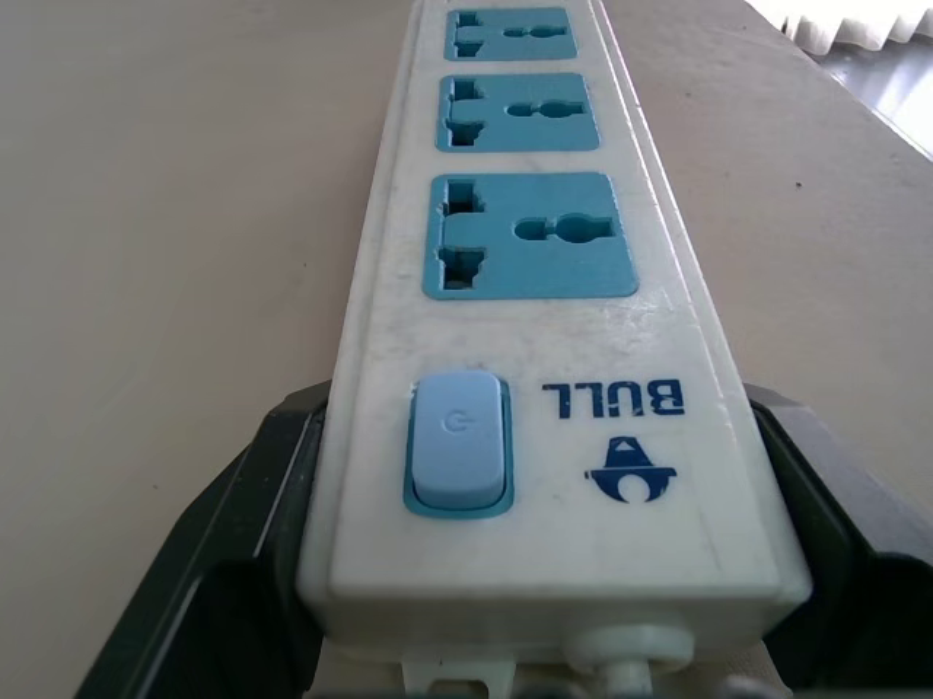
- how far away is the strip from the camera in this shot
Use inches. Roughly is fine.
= 3
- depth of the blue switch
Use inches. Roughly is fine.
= 3
